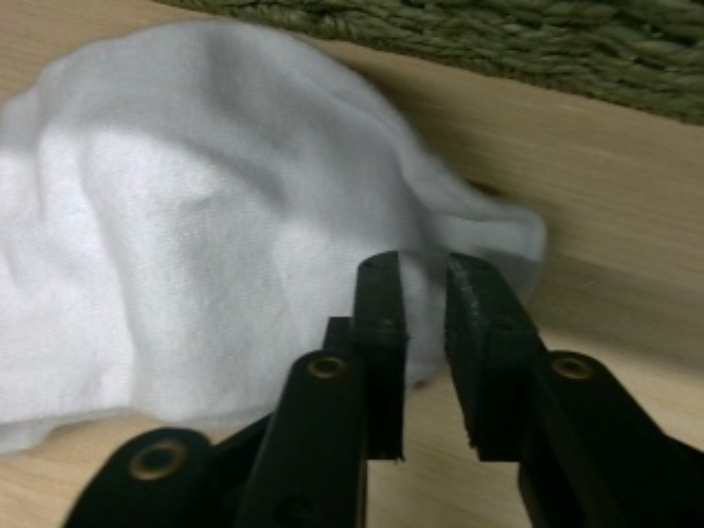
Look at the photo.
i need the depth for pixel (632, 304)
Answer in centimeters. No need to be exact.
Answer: 12
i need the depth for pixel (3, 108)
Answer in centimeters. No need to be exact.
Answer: 13
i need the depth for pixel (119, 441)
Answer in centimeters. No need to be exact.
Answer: 13
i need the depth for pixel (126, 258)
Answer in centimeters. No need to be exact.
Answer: 9
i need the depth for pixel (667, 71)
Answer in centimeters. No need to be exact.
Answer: 10
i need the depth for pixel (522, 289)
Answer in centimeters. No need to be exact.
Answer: 11
